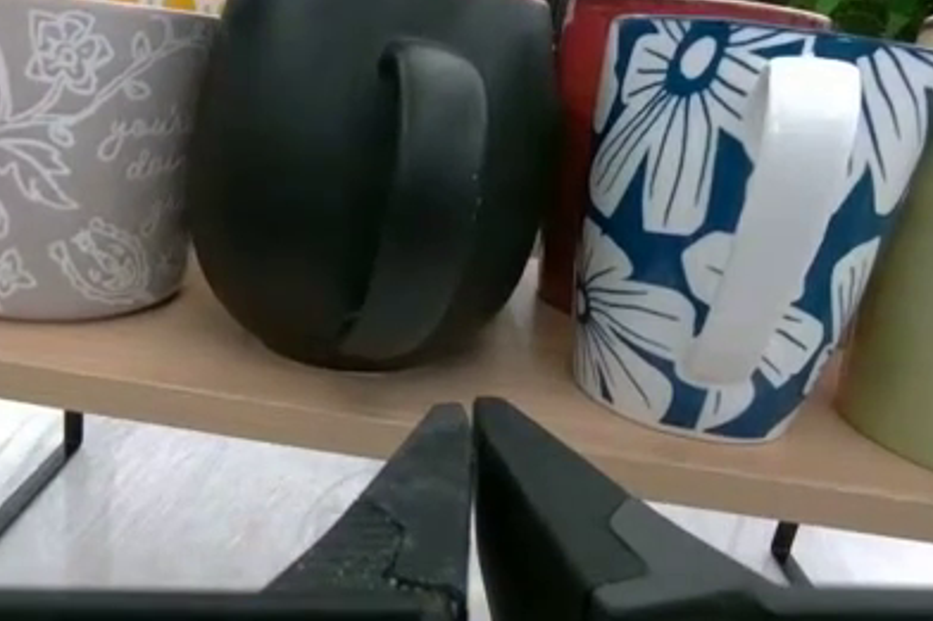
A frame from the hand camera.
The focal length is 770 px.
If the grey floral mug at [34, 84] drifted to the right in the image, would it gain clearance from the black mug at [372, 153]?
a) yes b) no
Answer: b
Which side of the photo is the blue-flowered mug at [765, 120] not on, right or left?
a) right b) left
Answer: b
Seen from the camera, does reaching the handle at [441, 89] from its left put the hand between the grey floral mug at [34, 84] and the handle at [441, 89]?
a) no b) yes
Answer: b
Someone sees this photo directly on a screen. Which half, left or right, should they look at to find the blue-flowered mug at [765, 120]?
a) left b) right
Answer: b
